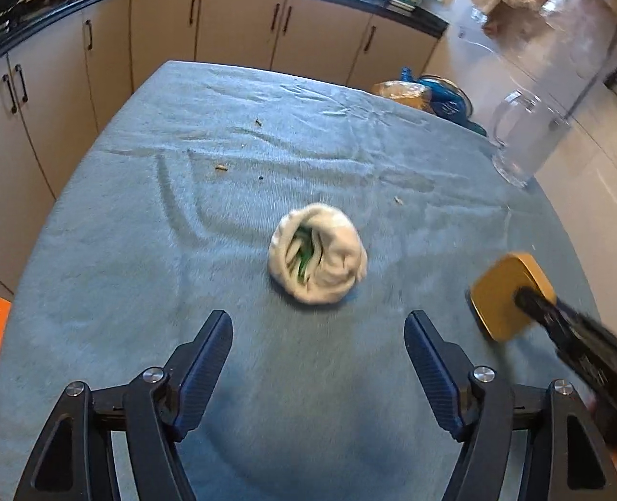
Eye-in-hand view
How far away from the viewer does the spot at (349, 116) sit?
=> approximately 363 millimeters
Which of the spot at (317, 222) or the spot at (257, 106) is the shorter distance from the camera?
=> the spot at (317, 222)
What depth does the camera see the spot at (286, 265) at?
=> approximately 187 millimeters
